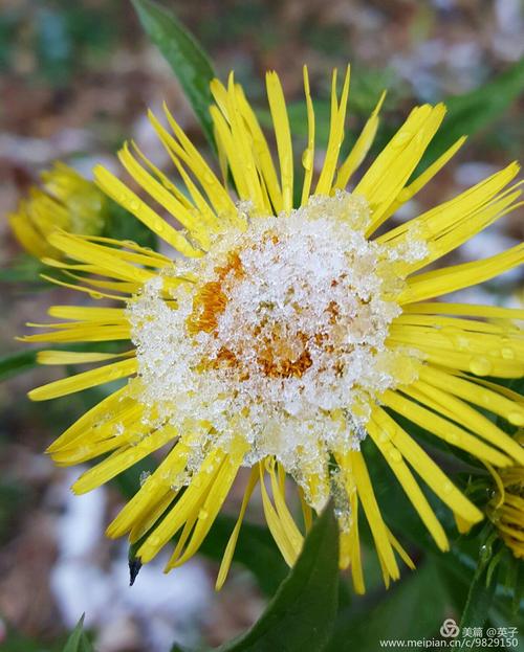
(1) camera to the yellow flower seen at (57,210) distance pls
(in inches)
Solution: 4.0
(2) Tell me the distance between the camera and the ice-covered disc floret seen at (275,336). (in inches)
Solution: 3.3
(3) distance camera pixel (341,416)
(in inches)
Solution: 3.2
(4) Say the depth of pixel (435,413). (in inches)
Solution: 3.2
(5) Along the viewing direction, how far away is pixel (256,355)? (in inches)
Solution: 3.3
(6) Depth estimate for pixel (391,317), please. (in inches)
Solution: 3.2
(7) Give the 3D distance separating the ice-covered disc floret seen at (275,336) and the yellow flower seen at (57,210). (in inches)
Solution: 1.2
